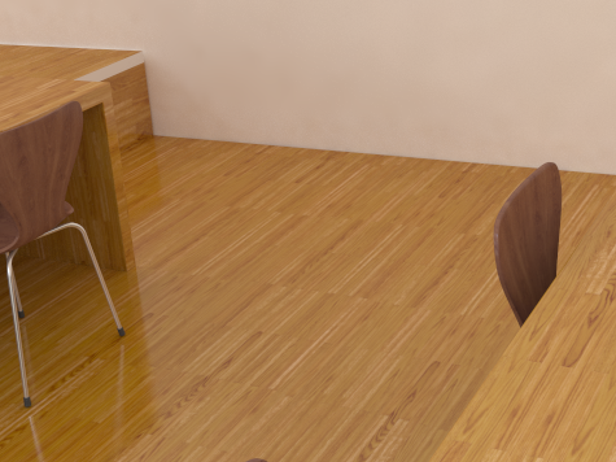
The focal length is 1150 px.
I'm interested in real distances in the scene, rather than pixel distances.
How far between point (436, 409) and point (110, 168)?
4.43 feet

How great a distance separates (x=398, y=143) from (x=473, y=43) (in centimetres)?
52

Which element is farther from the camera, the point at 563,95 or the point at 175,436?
the point at 563,95

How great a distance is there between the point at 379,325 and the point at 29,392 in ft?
3.13

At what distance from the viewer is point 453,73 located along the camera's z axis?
4.30 meters

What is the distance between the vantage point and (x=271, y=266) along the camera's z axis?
11.8 feet

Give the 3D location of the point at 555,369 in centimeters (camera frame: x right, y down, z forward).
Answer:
(36, 20, 167)

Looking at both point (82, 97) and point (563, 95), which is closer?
point (82, 97)

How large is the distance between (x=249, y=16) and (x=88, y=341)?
186 cm

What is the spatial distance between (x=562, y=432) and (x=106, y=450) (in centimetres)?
144

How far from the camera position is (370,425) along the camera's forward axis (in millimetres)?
2700

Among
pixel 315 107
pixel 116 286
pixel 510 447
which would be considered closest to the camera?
pixel 510 447

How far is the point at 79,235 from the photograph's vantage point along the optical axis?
3686 millimetres

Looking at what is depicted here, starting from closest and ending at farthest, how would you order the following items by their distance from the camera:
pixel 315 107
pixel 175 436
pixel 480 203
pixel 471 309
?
pixel 175 436 → pixel 471 309 → pixel 480 203 → pixel 315 107

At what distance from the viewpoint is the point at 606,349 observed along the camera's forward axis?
1.71 meters

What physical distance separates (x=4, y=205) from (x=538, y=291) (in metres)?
1.32

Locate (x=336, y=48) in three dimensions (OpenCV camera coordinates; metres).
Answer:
(0.11, -0.71, 4.49)

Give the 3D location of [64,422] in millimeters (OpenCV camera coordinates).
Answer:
(-597, 469, 2811)

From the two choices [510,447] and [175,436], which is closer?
[510,447]

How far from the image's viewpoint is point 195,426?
2.75m

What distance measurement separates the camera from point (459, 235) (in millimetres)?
3730

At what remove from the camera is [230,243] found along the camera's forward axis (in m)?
3.81

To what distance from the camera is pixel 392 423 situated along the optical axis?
8.85ft
